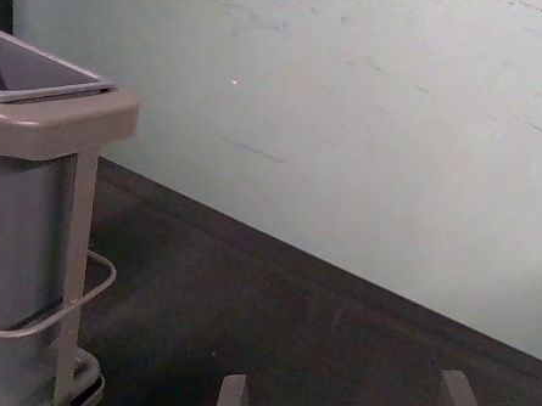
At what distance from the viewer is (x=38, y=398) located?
0.216m

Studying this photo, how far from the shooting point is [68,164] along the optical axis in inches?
6.50

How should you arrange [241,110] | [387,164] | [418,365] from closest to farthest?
[418,365] < [387,164] < [241,110]

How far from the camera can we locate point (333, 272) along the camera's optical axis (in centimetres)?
41.6

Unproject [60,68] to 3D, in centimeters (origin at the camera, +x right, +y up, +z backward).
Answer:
(-7.8, 5.0, -18.5)

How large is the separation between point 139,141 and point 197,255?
19.70 inches

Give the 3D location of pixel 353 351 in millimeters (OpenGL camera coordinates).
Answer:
(58, -105, -332)

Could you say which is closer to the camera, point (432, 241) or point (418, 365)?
point (418, 365)

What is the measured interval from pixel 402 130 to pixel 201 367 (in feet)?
1.570

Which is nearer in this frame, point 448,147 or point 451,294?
point 448,147

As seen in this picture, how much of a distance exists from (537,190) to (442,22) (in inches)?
10.02

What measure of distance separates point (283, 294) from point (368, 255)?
40.0 cm

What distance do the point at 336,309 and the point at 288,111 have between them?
410 mm

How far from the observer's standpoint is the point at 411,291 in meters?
0.733

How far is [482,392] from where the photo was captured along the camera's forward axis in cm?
32.5

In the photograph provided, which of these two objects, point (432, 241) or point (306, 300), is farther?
point (432, 241)

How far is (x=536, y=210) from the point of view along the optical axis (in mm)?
621

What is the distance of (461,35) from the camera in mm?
593

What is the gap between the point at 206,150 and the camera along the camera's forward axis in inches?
31.12

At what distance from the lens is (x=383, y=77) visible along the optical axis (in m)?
0.646

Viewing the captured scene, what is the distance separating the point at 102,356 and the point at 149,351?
0.025 m

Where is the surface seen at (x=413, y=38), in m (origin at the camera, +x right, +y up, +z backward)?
(0.186, 0.216, -0.616)

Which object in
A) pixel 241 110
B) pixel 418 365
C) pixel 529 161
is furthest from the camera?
pixel 241 110
